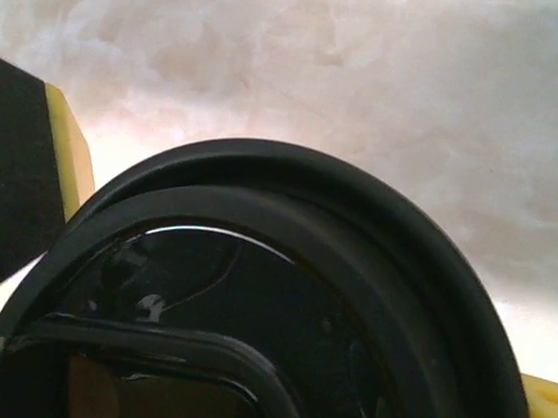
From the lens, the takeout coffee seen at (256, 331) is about 7.0 centimeters away.
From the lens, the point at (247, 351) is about 6.9 centimeters away.
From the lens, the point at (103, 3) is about 23.4 centimeters away.
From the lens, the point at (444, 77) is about 18.0 centimeters away.
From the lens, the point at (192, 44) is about 21.6 centimeters away.
